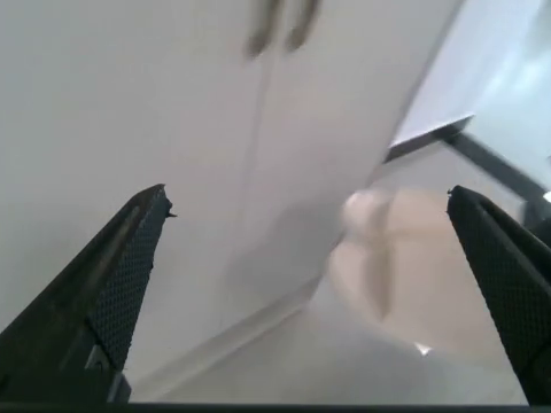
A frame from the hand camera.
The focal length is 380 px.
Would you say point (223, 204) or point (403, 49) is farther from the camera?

point (403, 49)

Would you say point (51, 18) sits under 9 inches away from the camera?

yep

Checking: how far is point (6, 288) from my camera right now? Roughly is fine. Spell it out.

seven inches

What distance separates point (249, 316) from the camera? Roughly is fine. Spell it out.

sixteen inches

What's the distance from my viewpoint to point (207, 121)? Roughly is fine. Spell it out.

nine inches

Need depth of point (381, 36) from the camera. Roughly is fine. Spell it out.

eleven inches

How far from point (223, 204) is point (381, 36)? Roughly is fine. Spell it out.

seven inches

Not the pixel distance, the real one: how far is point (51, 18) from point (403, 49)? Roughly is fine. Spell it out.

ten inches

